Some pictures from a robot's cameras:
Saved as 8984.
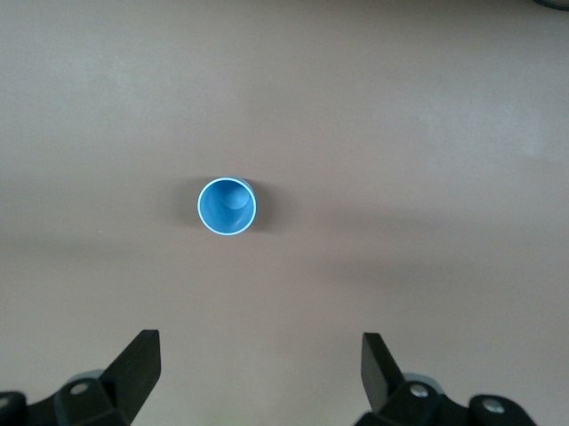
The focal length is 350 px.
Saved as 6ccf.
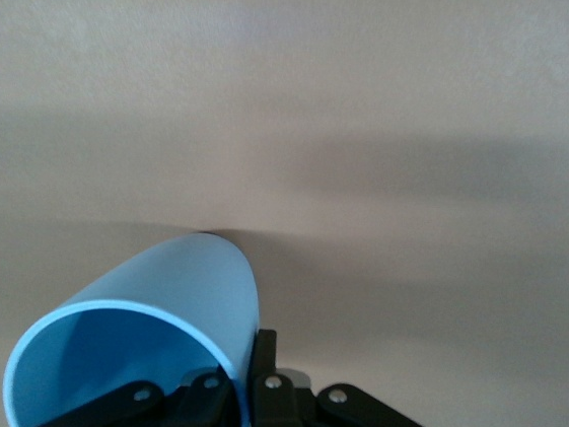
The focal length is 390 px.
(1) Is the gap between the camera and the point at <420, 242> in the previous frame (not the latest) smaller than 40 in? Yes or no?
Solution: Yes
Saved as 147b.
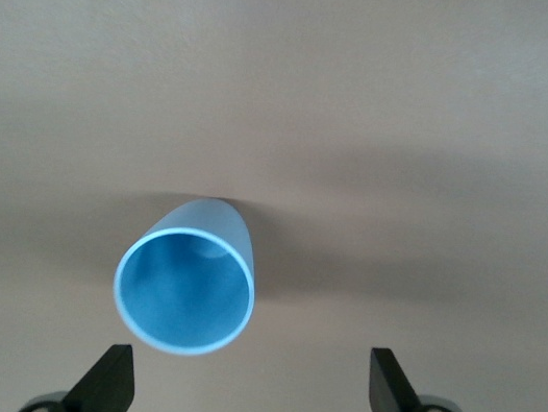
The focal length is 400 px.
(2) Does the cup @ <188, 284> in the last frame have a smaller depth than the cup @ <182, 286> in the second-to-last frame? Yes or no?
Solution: No
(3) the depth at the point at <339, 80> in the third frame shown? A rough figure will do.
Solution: 12 in
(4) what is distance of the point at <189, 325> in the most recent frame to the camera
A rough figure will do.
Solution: 10 in
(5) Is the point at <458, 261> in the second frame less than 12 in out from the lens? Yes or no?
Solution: Yes
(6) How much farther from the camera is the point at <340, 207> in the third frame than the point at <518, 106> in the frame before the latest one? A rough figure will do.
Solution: 5 in
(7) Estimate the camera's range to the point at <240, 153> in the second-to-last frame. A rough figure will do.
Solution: 8 in
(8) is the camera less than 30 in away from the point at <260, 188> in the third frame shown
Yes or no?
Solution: Yes
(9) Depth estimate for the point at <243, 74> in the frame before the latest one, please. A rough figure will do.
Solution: 7 in
